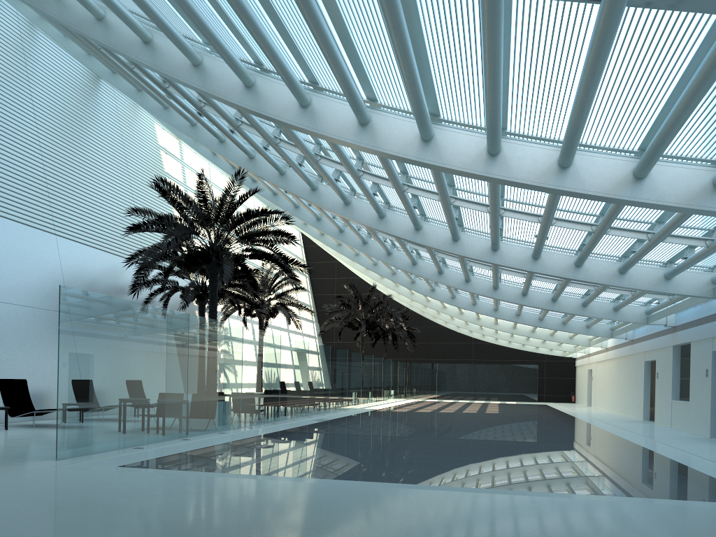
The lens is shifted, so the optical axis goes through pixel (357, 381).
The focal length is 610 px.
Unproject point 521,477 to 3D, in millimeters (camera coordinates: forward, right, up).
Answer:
(8759, 2346, -1379)

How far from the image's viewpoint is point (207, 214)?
1618 centimetres

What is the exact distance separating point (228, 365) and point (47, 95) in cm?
1269

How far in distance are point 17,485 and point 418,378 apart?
3835 cm

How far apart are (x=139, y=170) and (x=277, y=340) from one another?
12.1 meters

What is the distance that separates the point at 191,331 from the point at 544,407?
25959mm

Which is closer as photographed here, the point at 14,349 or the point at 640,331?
the point at 14,349

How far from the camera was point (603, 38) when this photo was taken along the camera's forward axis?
16.7ft

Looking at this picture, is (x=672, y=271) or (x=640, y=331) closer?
(x=672, y=271)

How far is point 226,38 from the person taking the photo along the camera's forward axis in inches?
345

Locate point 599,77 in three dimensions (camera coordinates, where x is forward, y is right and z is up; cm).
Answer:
(578, 229, 288)

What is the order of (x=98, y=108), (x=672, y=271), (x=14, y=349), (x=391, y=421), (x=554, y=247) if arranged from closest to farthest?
(x=672, y=271)
(x=554, y=247)
(x=14, y=349)
(x=391, y=421)
(x=98, y=108)

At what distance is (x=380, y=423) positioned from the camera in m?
19.3

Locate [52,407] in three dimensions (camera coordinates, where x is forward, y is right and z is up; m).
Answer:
(17.56, -8.79, -0.75)

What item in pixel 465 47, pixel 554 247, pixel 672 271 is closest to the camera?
pixel 465 47

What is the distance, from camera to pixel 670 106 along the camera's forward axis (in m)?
6.73

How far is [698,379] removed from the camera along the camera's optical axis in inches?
664

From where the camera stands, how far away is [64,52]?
853 inches

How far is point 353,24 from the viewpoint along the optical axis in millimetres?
6795

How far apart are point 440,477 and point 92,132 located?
2043cm

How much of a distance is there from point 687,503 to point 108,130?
78.5 feet

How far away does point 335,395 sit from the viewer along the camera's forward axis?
25.0m

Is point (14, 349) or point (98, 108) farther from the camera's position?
point (98, 108)
